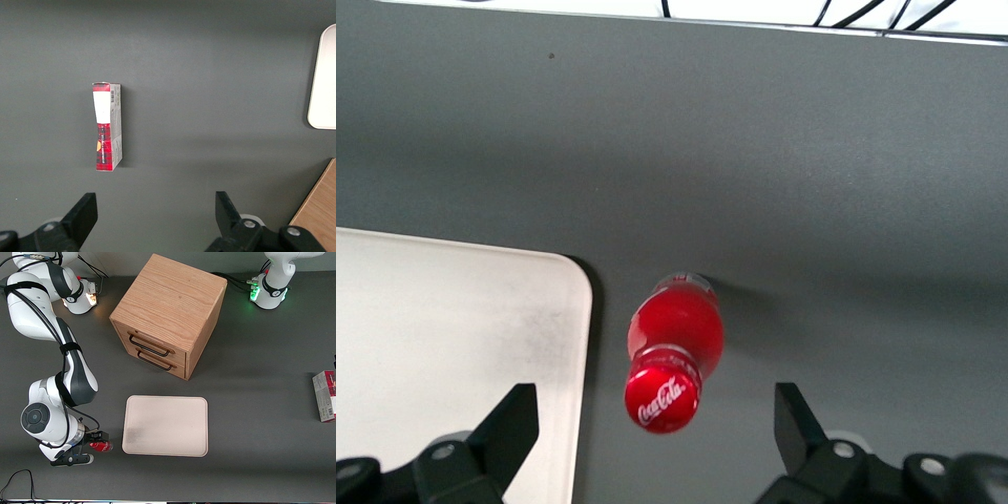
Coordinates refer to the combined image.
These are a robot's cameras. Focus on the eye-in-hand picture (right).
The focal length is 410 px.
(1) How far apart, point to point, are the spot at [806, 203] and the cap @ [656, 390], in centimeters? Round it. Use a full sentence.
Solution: From the spot at [806, 203] to the cap @ [656, 390] it is 22 cm.
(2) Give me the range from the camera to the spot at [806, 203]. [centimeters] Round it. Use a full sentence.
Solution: The estimated depth of the spot at [806, 203] from the camera is 31 cm.
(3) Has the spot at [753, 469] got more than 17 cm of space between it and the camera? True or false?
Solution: true
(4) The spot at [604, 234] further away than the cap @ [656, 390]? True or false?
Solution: true
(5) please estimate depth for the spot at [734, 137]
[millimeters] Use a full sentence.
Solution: Relative to the camera, the spot at [734, 137] sits at a depth of 309 mm.
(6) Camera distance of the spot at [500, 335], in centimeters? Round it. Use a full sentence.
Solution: In this image, the depth of the spot at [500, 335] is roughly 32 cm.
